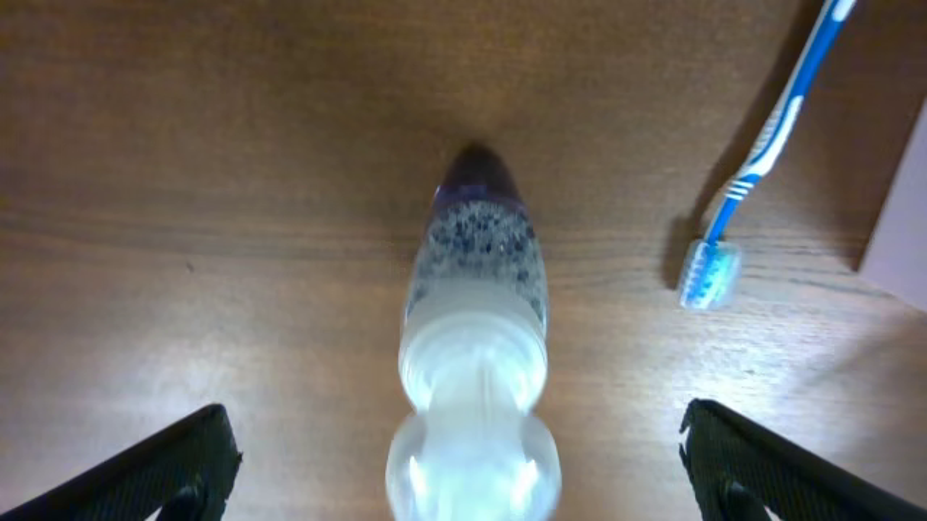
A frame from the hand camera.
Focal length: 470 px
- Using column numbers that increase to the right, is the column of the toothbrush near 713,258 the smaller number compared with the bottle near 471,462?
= no
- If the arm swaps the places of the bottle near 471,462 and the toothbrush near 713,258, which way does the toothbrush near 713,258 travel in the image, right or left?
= left
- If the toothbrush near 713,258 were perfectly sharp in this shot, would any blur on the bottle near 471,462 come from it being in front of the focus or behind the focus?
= in front of the focus
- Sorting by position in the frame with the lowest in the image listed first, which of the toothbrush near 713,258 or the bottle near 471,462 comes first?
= the bottle
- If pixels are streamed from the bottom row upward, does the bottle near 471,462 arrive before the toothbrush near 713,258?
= yes
